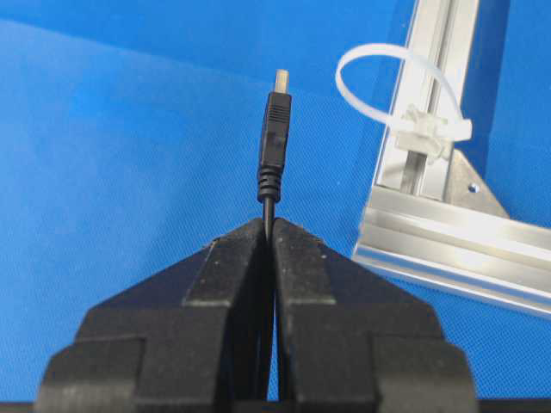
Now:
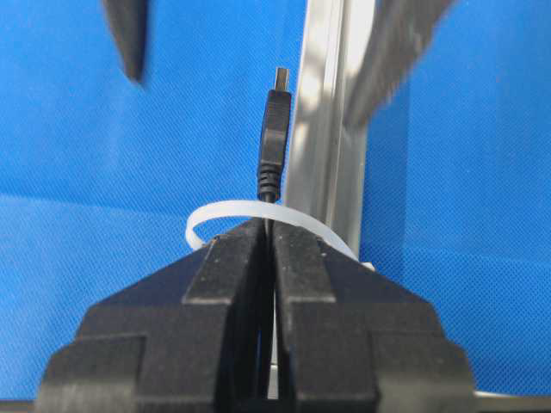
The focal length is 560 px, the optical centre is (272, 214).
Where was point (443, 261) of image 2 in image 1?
[523, 151]
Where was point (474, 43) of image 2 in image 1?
out of view
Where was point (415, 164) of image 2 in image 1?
[507, 76]
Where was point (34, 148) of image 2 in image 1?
[199, 29]
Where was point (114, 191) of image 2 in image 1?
[260, 68]
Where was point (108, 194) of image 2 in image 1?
[255, 70]
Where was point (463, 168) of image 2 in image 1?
[548, 83]
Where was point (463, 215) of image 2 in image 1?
[544, 119]
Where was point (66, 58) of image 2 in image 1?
out of view
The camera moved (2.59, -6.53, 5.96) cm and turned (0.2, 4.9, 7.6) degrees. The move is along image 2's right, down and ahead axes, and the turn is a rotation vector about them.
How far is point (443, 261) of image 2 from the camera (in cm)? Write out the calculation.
Same point in image 1: (523, 151)
Lens distortion: small
Corrected for the turn = (523, 151) rotated by (-0.2, -4.9, -7.6) degrees = (458, 127)
Shift in y = 127 - 261 = -134 px
Pixels from centre = 127 - 214 = -87 px
Depth = (focal length * move down - pixels from centre * move ahead) / shift = (560 * (-6.53) - (-87) * 5.96) / (-134) = (-3656.8 - (-518.52)) / (-134) = -3138.28 / (-134) = 23.4 cm
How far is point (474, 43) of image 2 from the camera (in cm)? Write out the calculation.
Same point in image 1: out of view, so can't triangulate
Depth ~ 27.4 cm
